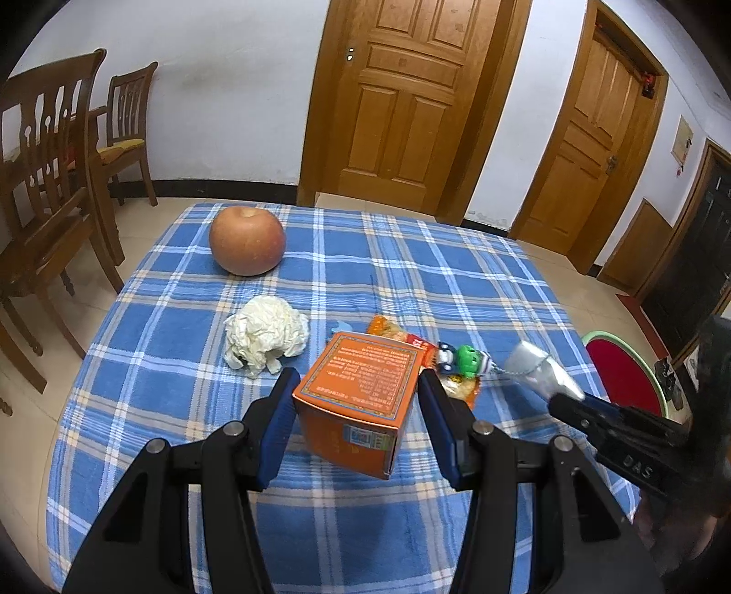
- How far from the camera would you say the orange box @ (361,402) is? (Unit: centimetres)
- Looks like 9.8 cm.
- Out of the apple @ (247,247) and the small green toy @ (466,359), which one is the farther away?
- Probably the apple.
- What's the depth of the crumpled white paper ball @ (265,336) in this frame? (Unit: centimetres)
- About 17.7 cm from the camera.
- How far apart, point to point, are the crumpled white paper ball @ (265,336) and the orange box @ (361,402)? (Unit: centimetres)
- Around 10.2 cm.
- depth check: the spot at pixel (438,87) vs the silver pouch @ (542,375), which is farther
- My answer is the spot at pixel (438,87).
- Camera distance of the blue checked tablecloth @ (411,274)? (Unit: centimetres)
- 30.8 cm or so.
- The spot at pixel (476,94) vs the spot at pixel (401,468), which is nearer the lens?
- The spot at pixel (401,468), it seems.
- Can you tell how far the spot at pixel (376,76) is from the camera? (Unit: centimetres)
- The camera is 118.7 cm from the spot at pixel (376,76).
